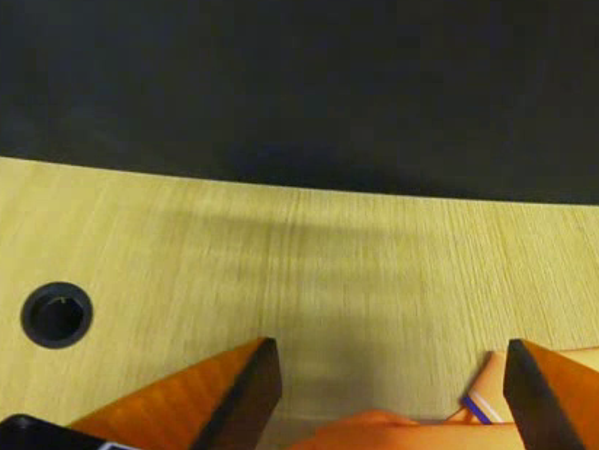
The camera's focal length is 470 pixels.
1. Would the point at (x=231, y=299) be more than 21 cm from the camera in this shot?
yep
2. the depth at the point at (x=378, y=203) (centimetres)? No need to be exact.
37 cm
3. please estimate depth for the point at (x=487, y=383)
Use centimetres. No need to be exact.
25 cm
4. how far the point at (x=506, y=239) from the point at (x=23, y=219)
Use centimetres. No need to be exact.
40 cm
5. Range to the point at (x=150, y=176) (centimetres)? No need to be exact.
38 cm
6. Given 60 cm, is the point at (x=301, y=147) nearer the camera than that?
yep
